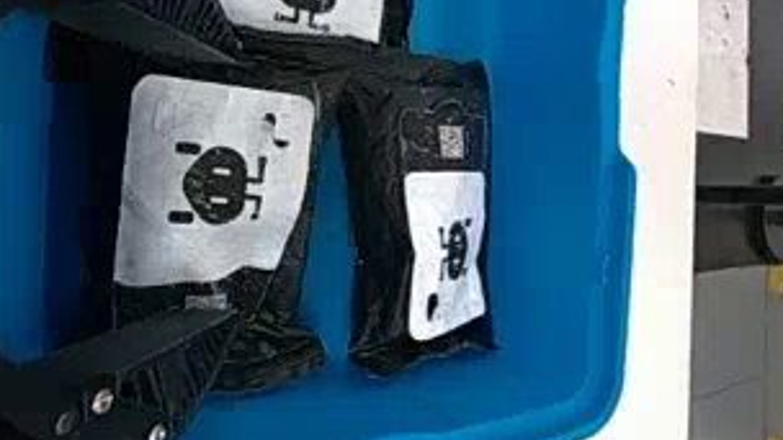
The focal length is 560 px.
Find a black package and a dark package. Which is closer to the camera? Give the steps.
Black package: pixel (204, 135), depth ≈ 16.1 cm
Dark package: pixel (413, 109), depth ≈ 22.3 cm
Comparison: 16.1 < 22.3
Answer: black package
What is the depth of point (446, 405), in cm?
21.6
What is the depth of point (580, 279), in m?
0.25
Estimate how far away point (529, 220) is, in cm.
26.9
